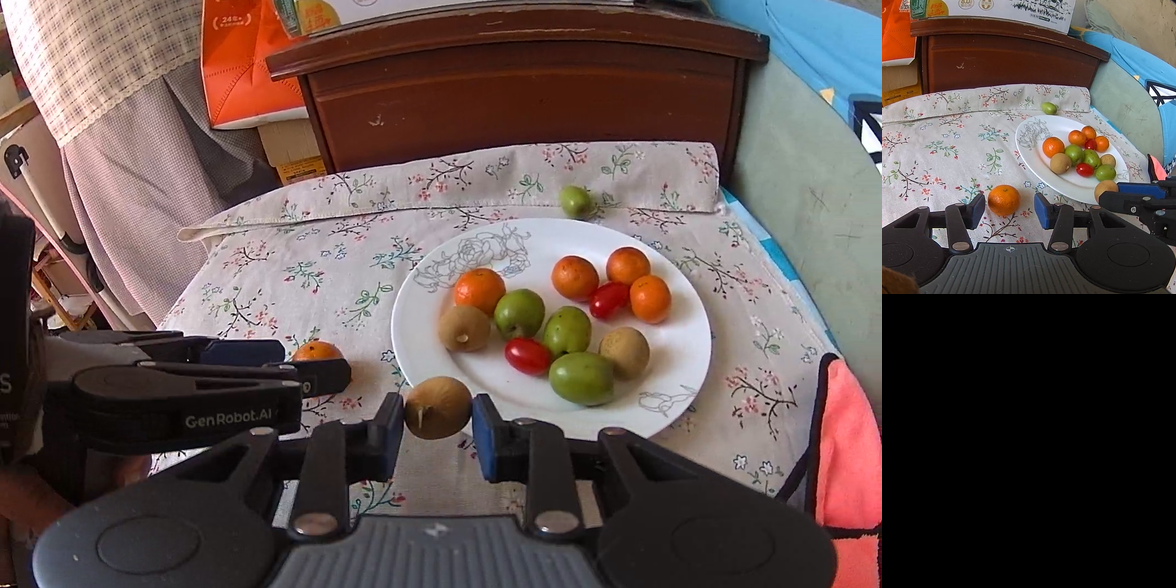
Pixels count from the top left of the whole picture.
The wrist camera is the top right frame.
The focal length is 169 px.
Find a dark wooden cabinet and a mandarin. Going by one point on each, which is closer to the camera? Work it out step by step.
Dark wooden cabinet: pixel (1010, 60), depth ≈ 30.7 cm
Mandarin: pixel (1004, 199), depth ≈ 15.9 cm
Depths: 15.9 < 30.7
Closer to the camera: mandarin
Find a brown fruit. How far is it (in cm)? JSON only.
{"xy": [1104, 188], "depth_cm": 14.1}
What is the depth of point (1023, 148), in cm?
23.0
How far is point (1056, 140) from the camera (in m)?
0.230
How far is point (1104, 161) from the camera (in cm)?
23.5
